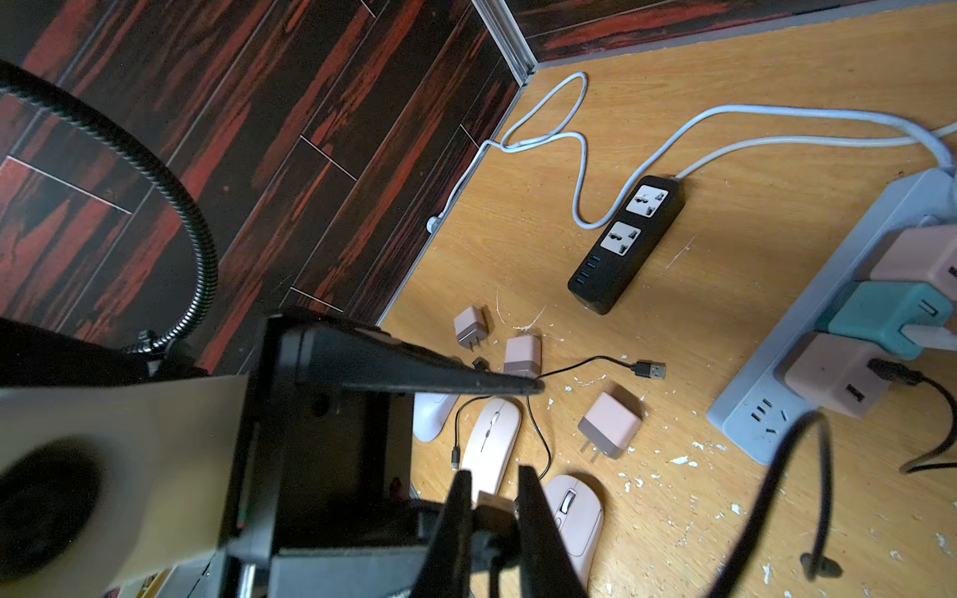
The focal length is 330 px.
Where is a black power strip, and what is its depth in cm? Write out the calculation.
Pixel: (646, 215)
Endpoints: (584, 303), (671, 179)
Size in the image = sqrt((671 - 584)^2 + (303 - 179)^2) = 151 px
Physical size: about 16.1 cm
Depth = focal length * physical size / size in the image = 330 * 16.1 / 151 = 35.2 cm
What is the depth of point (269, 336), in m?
0.122
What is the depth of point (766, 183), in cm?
34.0
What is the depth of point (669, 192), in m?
0.367
